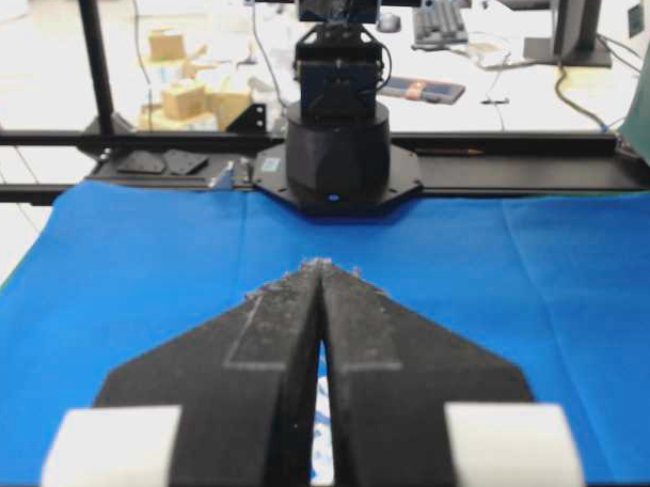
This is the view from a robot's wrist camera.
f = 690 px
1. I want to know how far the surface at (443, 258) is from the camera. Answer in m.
Approximately 0.694 m
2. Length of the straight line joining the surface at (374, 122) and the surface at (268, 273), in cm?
Approximately 21.2 cm
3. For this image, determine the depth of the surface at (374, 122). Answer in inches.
Approximately 29.9 in
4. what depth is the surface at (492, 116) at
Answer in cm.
Approximately 111.3 cm
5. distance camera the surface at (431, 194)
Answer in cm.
Approximately 80.8 cm
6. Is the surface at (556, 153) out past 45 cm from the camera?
Yes
